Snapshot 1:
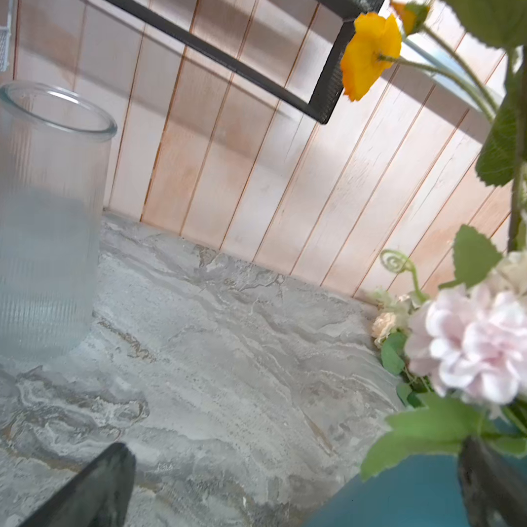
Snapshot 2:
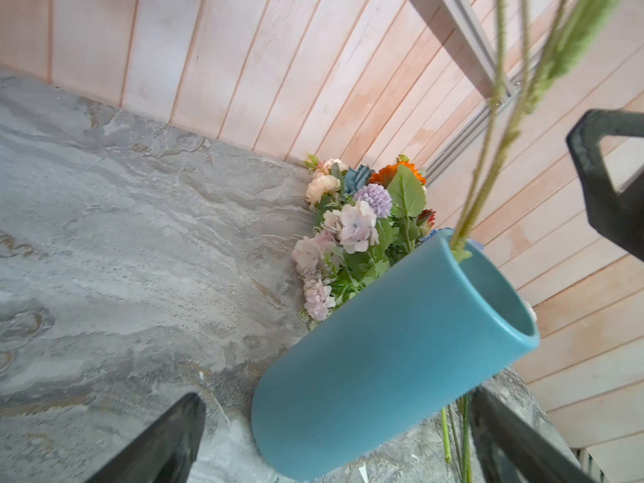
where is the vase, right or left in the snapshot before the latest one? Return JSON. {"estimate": "left"}
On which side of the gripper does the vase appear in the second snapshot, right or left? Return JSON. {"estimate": "right"}
